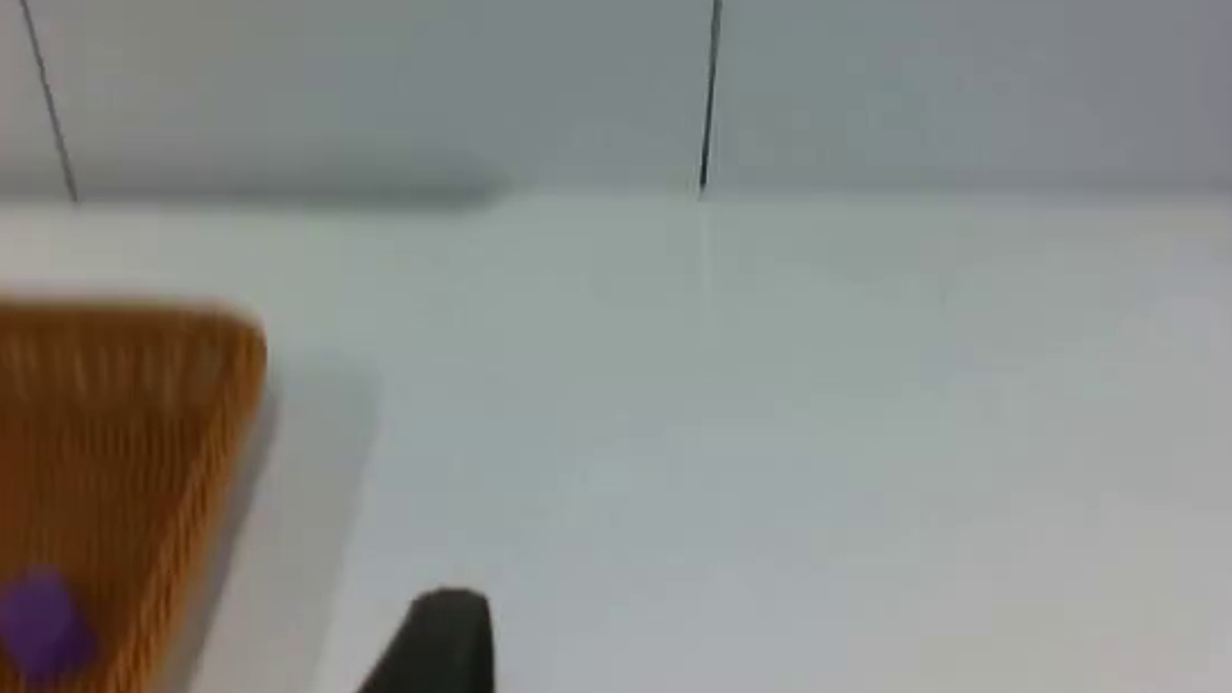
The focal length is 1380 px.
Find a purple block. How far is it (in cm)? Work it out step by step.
Position in the image: (41, 630)
Endpoints: (15, 580), (65, 671)
Size in pixels = √((65 - 15)² + (671 - 580)²) = 104 px
Physical size ≈ 4.2 cm
Depth = focal length × physical size / size in pixels = 1380 × 4.2 / 104 = 55.7 cm
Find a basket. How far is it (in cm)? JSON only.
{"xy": [10, 438], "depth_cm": 67.6}
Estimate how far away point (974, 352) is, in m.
0.74
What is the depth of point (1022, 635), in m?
0.59
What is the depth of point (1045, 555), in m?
0.62
